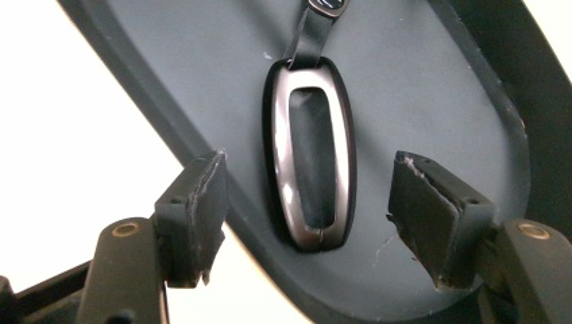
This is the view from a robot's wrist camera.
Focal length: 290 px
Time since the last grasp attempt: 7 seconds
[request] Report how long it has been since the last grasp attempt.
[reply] 7 seconds
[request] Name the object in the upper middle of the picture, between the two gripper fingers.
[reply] A black and silver key fob
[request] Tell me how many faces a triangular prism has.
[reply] A triangular prism has five faces.
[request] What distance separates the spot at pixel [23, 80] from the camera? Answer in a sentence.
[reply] I'd estimate 13.4 cm.
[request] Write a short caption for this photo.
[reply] Gripper above a key fob in a dark tray
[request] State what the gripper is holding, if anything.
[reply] The gripper isn't holding anything; its fingers are open.
